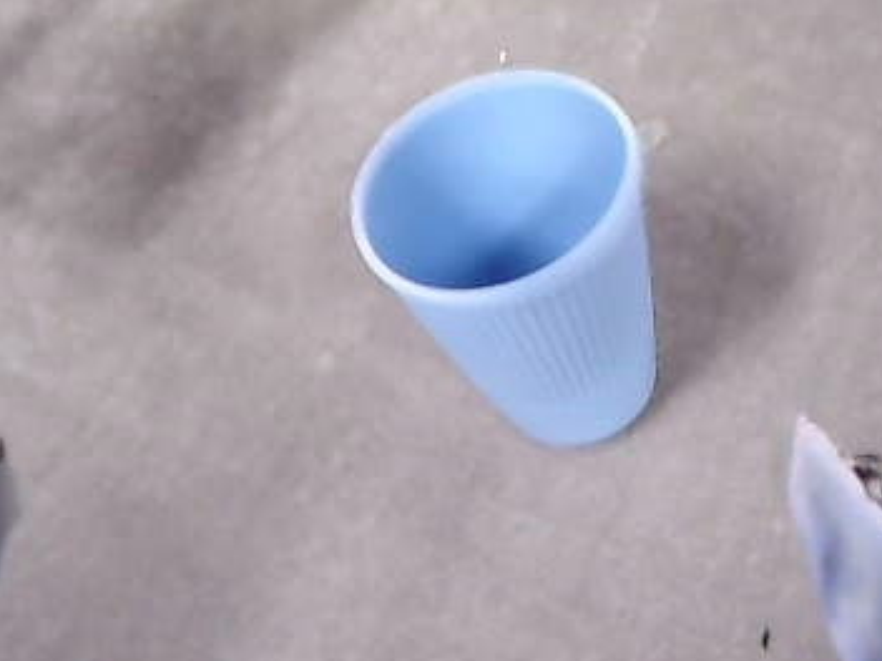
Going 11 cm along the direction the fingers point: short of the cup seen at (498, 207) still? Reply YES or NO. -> YES.
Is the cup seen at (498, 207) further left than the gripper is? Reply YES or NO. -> NO.
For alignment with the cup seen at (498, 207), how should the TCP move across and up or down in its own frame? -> Right by 2.6 cm, down by 4.0 cm.
